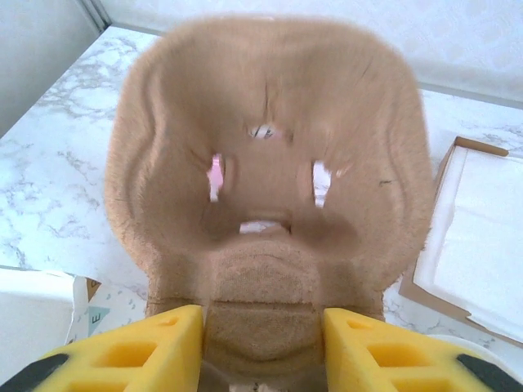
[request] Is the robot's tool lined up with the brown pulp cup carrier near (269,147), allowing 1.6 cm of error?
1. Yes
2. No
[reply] 2
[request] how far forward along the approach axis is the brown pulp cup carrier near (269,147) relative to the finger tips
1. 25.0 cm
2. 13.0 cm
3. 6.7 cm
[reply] 3
